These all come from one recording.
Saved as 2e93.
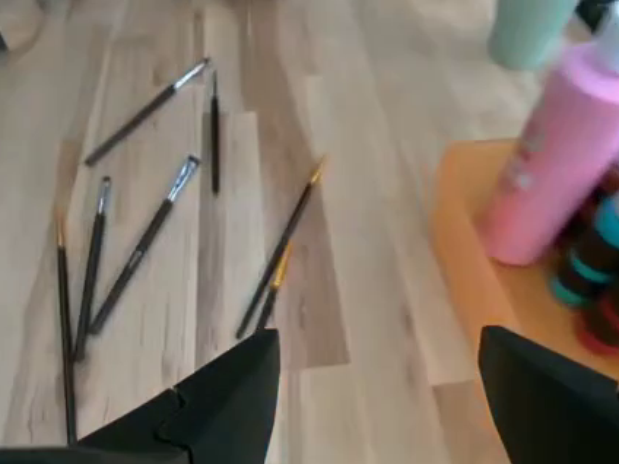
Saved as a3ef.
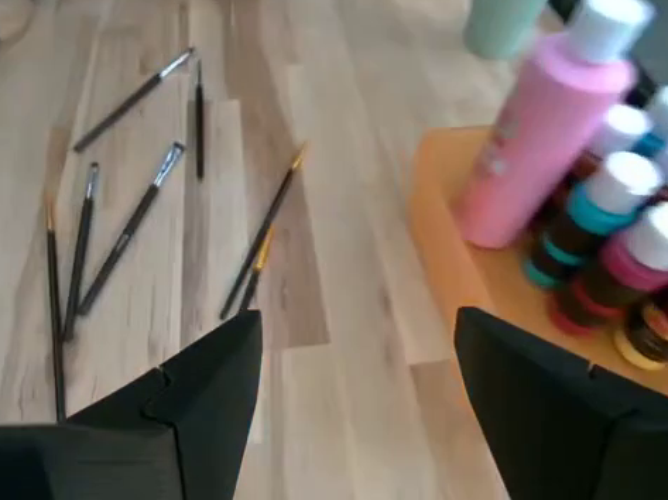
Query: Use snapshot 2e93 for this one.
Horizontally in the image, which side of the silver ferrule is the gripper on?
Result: right
